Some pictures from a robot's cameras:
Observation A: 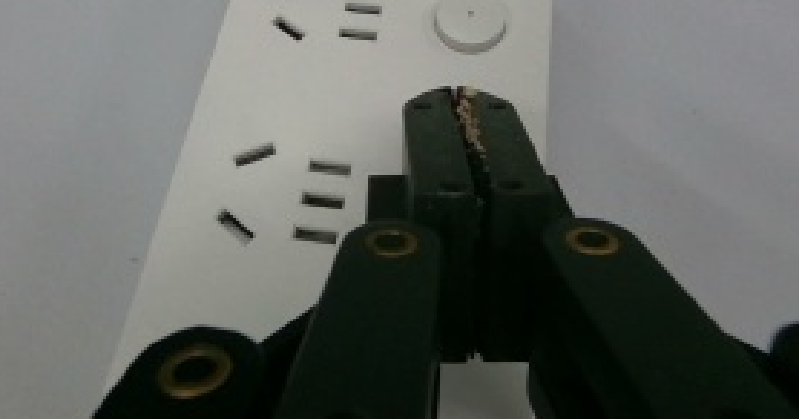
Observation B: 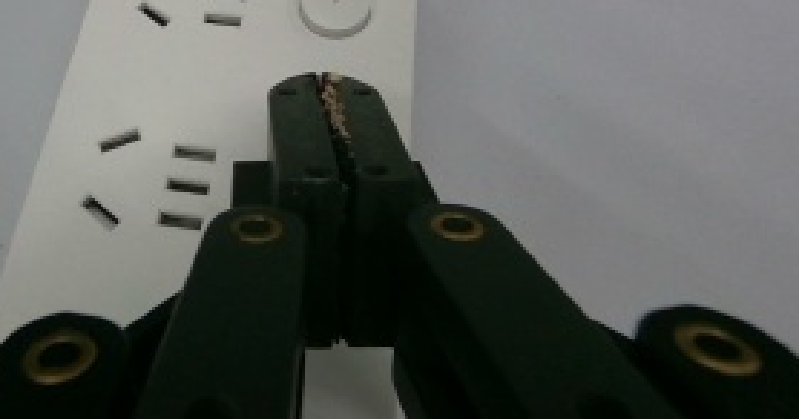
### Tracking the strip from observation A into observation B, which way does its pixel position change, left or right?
left

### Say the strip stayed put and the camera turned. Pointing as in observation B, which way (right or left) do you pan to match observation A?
left

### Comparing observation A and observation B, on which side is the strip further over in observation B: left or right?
left

